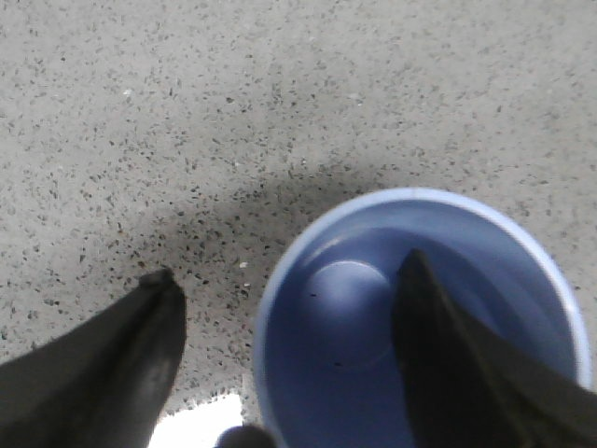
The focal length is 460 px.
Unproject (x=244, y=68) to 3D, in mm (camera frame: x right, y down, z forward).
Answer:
(-27, -67, 227)

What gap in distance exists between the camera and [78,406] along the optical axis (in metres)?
0.070

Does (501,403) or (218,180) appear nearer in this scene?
(501,403)

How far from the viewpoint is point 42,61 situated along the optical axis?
0.223 m

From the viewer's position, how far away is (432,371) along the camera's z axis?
9.5cm

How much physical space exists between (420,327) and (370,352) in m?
0.109

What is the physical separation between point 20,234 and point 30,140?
0.044m

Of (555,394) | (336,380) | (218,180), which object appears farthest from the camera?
(218,180)

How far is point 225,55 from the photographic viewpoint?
0.227m

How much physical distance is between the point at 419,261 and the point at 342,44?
0.504 feet

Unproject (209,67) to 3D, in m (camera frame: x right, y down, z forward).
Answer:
(-0.044, -0.067, 0.226)

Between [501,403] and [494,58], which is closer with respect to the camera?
[501,403]

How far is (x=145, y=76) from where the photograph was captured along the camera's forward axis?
224 mm

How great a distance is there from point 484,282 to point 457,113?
0.388ft

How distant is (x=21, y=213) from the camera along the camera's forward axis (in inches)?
8.28

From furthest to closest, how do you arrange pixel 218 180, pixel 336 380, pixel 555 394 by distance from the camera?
pixel 218 180 → pixel 336 380 → pixel 555 394

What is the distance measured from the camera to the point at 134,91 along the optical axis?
0.222 meters

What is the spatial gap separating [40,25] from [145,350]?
0.202 meters

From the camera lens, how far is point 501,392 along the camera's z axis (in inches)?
2.86

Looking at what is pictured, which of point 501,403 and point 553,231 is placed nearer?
point 501,403

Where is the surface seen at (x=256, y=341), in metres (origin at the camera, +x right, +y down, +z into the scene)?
(-0.010, 0.033, 0.109)

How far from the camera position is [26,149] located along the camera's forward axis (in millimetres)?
215

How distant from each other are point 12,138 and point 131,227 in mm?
70
